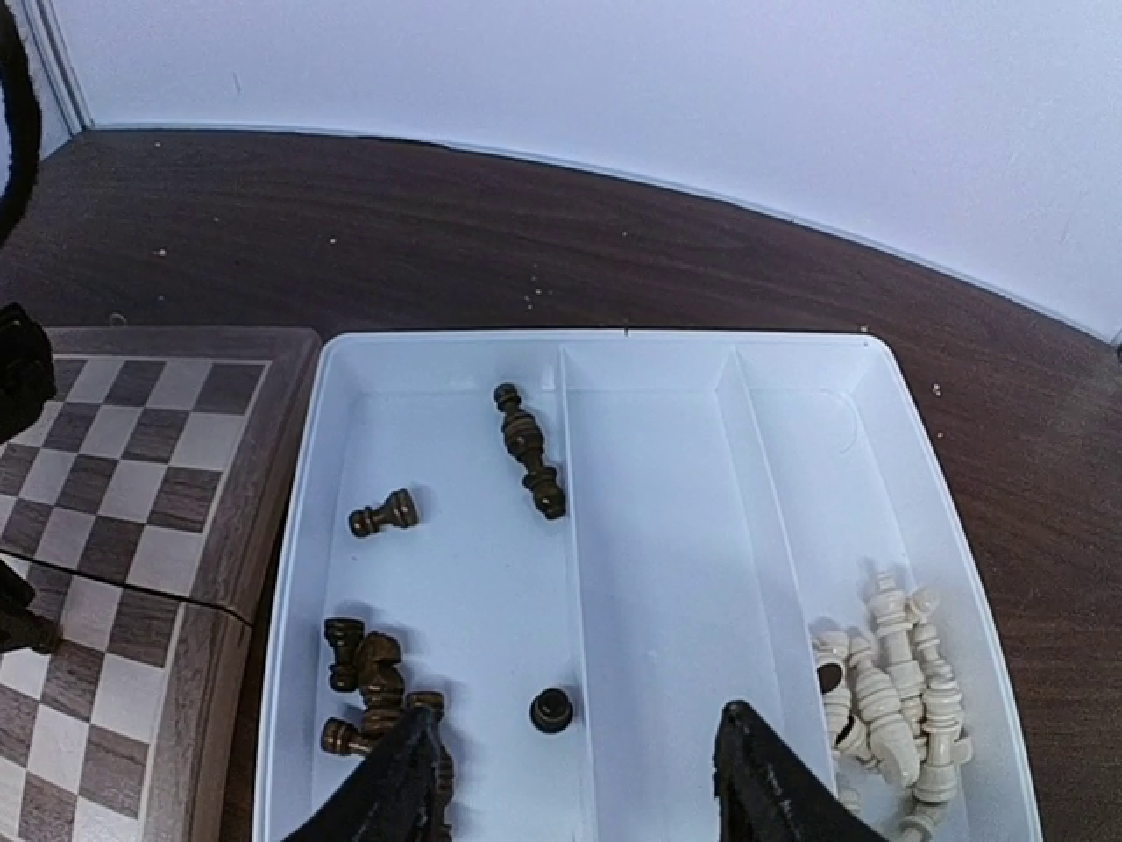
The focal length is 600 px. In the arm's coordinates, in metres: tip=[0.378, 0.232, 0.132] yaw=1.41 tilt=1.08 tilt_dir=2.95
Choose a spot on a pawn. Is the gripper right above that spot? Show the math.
Pawn: at (383, 513)
Going straight down, the gripper lands at: (565, 775)
Offset right in the picture ≈ -0.074 m
Offset up in the picture ≈ 0.099 m
Picture right, in the arm's axes = (cos(yaw), sin(yaw)) = (cos(1.41), sin(1.41)) = (0.160, 0.987)
Picture up, in the arm's axes = (-sin(yaw), cos(yaw)) = (-0.987, 0.160)
Move = offset right * picture right + offset up * picture up = -0.074 * (0.160, 0.987) + 0.099 * (-0.987, 0.160) = (-0.110, -0.057) m
Target = tip + move = (0.378, 0.232) + (-0.110, -0.057) = (0.268, 0.175) m
Length of the move = sqrt((-0.110)^2 + (-0.057)^2) = 0.124 m
Lined up (within 0.02 m)? 0.124 >= 0.02, so no
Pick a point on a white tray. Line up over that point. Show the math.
White tray: at (653, 376)
Going straight down, the gripper lands at: (565, 775)
Offset right in the picture ≈ 0.043 m
Offset up in the picture ≈ 0.174 m
Picture right, in the arm's axes = (cos(yaw), sin(yaw)) = (cos(1.41), sin(1.41)) = (0.160, 0.987)
Picture up, in the arm's axes = (-sin(yaw), cos(yaw)) = (-0.987, 0.160)
Move = offset right * picture right + offset up * picture up = 0.043 * (0.160, 0.987) + 0.174 * (-0.987, 0.160) = (-0.165, 0.070) m
Target = tip + move = (0.378, 0.232) + (-0.165, 0.070) = (0.213, 0.302) m
Length of the move = sqrt((-0.165)^2 + 0.070^2) = 0.179 m
Already lined up (within 0.02 m)? 0.179 >= 0.02, so no
